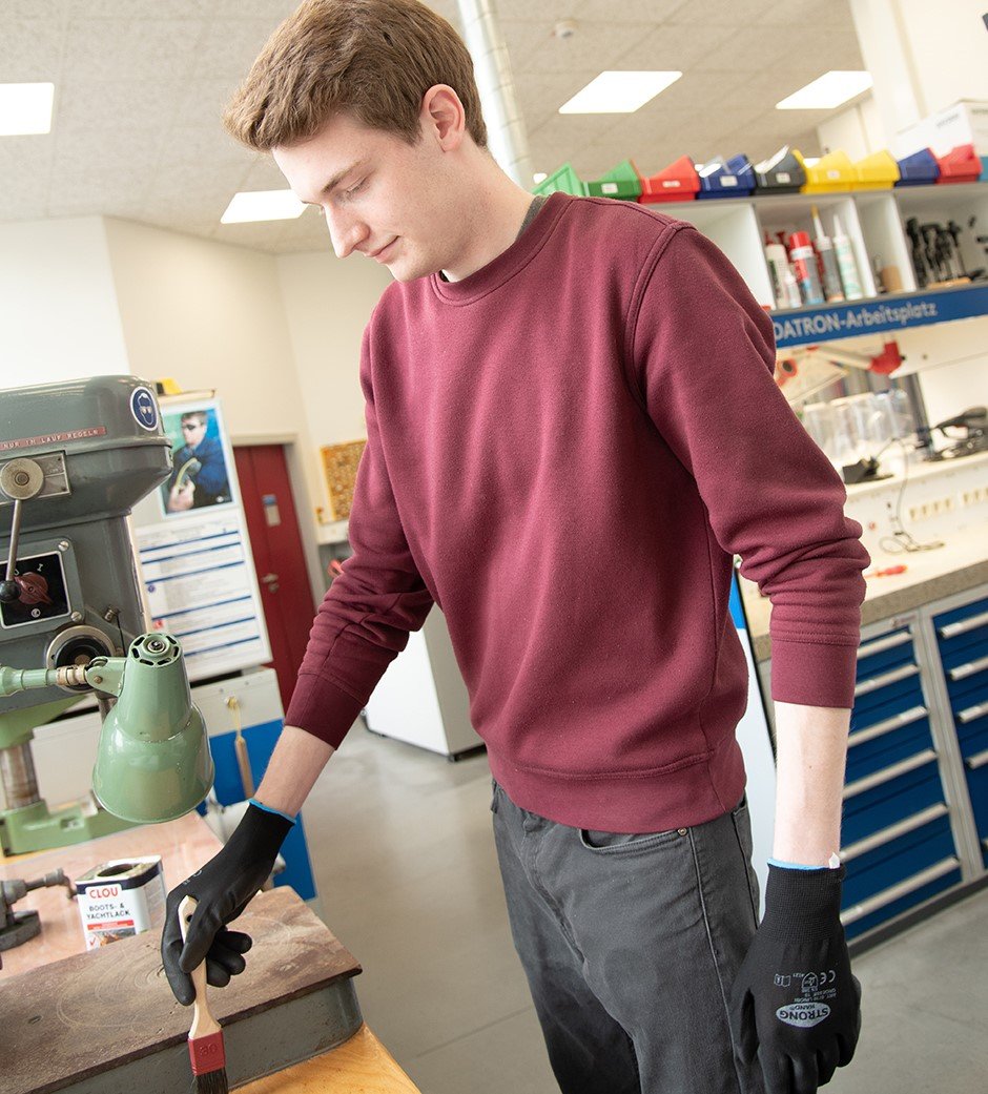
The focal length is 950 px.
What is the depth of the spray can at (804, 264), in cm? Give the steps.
Opposite edges: (795, 231), (817, 305)
Real size ≈ 25.0 cm
Apparent size = √((817 - 795)² + (305 - 231)²) = 77 px
Depth = focal length · real size / apparent size = 950 · 25.0 / 77 = 308.4 cm
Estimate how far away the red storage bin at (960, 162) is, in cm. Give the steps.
Opposite edges: (938, 164), (981, 164)
Real size ≈ 15.9 cm
Apparent size = 981 - 938 = 43 px
Depth = focal length · real size / apparent size = 950 · 15.9 / 43 = 351.3 cm
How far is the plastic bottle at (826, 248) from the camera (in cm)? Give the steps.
Opposite edges: (816, 206), (834, 302)
Real size ≈ 32.6 cm
Apparent size = √((834 - 816)² + (302 - 206)²) = 98 px
Depth = focal length · real size / apparent size = 950 · 32.6 / 98 = 316.0 cm
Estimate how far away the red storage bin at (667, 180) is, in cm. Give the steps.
Opposite edges: (640, 202), (698, 172)
Real size ≈ 19.1 cm
Apparent size = √((698 - 640)² + (202 - 172)²) = 65 px
Depth = focal length · real size / apparent size = 950 · 19.1 / 65 = 279.2 cm
